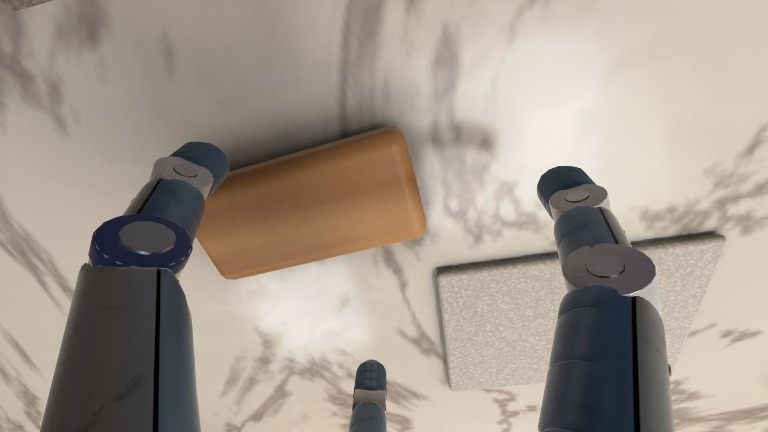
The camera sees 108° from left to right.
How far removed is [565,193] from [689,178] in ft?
0.44

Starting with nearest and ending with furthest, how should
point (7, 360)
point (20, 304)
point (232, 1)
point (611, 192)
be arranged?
point (232, 1) < point (611, 192) < point (20, 304) < point (7, 360)

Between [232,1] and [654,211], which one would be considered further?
[654,211]

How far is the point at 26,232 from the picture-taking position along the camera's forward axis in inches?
7.41

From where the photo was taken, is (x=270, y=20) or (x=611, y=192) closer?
(x=270, y=20)

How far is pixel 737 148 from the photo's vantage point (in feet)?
0.51

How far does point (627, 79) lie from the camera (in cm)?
14.1

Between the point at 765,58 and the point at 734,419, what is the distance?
1.095 feet

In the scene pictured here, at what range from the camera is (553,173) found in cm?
10.9

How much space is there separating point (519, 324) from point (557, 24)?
0.608 ft

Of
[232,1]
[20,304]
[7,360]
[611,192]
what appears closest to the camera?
[232,1]

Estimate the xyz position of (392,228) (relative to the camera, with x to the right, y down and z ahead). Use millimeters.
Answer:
(5, 7, 152)

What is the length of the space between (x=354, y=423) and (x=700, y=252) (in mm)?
228

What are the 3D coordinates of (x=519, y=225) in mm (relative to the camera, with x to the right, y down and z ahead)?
(86, 6, 179)

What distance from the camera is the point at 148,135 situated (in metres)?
0.16

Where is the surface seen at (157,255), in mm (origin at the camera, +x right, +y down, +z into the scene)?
(-50, 9, 63)

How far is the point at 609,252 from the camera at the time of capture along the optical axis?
2.72 inches

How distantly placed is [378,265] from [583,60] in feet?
0.53

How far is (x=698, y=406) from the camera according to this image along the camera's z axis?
0.26m

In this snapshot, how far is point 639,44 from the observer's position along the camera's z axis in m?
0.14

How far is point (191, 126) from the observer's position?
15.6 cm

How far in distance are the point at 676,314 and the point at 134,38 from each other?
36.8cm

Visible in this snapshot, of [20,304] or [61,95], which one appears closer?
[61,95]
